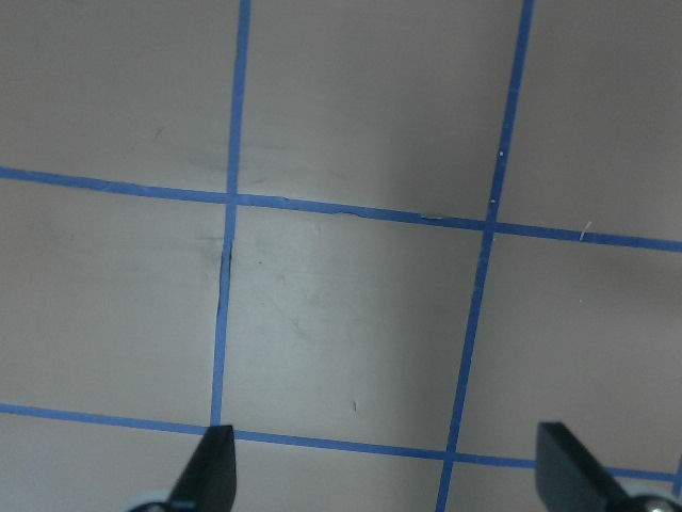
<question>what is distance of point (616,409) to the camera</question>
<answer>Looks like 49.1 centimeters.</answer>
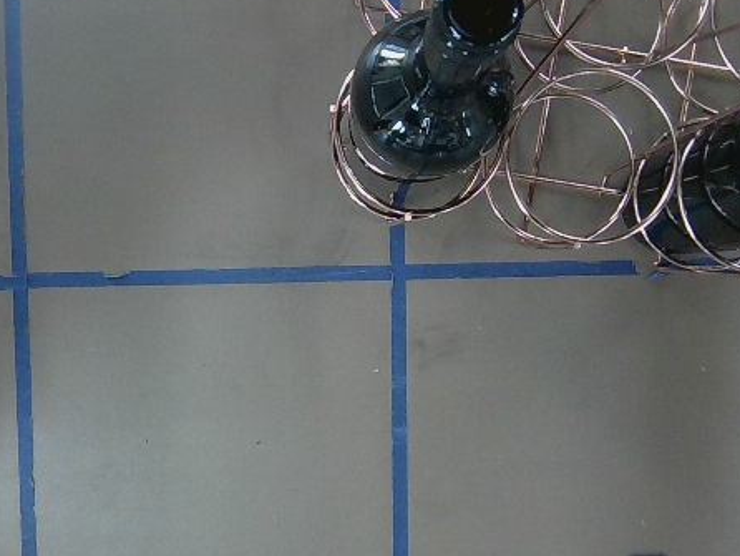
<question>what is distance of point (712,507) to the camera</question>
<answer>Looks like 50.9 centimeters.</answer>
